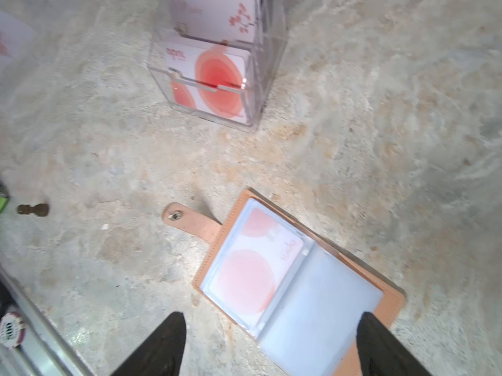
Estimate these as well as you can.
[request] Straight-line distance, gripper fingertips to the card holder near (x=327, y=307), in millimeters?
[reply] 126 mm
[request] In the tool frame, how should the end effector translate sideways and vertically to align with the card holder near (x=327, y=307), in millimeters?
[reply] 50 mm right / 87 mm down
